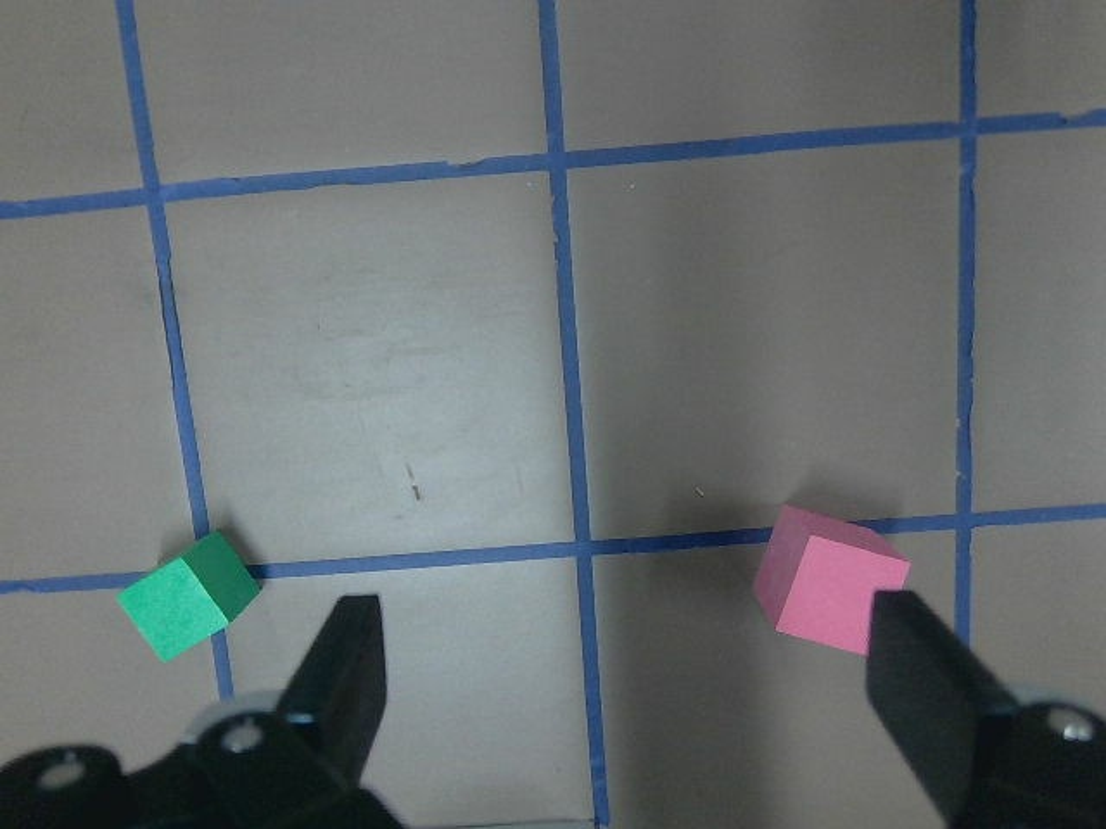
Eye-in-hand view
### Width of the green cube seen at column 187, row 596 please. Answer in millimeters. A rough figure will do.
49mm

### From the camera, how far is the pink cube seen at column 830, row 579? Answer in millimeters. A rough figure will do.
446mm

### From this vantage point, how far off is the green cube seen at column 187, row 596? Answer in millimeters. A rough figure will do.
460mm

